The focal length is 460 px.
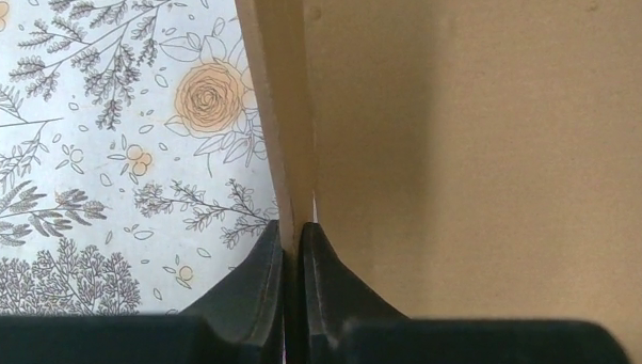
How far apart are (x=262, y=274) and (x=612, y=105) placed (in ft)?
0.477

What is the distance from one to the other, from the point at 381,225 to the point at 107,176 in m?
0.159

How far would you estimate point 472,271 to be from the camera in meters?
0.176

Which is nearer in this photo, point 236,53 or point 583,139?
point 583,139

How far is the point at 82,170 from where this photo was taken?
0.252 m

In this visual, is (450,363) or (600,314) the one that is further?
(600,314)

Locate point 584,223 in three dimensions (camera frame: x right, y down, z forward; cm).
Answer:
(9.6, 1.5, 17.0)

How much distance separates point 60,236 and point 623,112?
27.4 cm

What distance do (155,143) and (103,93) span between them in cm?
4.5

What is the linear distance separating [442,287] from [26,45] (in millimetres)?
272

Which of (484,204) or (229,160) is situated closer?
(484,204)

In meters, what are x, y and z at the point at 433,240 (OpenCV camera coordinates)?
(0.043, 0.022, 0.177)

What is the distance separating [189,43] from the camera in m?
0.248

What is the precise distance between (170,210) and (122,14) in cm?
11.9

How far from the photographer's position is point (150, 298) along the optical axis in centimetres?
23.6

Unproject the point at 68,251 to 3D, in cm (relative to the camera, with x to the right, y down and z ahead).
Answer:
(-14.0, 3.8, 24.8)

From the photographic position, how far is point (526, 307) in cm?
17.6

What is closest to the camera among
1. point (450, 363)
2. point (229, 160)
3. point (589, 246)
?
point (450, 363)

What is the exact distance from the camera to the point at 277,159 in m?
0.137

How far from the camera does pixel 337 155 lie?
18.0cm

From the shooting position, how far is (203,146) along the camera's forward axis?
24.0 cm

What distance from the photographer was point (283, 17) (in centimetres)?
16.0

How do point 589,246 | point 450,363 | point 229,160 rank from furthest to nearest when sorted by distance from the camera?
point 229,160 > point 589,246 > point 450,363
